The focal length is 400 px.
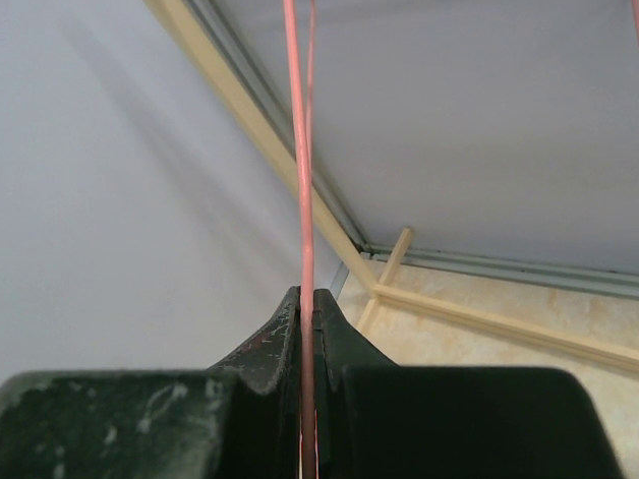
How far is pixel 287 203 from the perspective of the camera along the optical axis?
0.664 meters

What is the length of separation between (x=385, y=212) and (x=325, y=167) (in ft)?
0.436

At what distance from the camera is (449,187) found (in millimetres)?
575

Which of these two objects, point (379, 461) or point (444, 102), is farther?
point (444, 102)

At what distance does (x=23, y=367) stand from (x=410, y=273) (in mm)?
546

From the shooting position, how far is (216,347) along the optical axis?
0.566 m

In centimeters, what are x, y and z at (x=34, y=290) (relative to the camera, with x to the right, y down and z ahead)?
(-27.4, 4.9, 37.9)

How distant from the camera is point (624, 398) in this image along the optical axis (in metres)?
0.455

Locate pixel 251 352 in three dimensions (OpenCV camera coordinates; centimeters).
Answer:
(-1.5, 2.5, 8.7)

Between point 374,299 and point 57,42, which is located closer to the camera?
point 57,42

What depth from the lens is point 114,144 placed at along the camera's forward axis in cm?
42.8

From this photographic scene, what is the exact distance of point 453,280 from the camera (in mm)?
647

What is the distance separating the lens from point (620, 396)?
0.458 metres

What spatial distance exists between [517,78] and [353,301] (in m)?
0.442

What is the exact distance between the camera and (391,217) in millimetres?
704

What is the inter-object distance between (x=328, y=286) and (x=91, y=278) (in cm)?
43.7

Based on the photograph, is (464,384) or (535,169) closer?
(464,384)
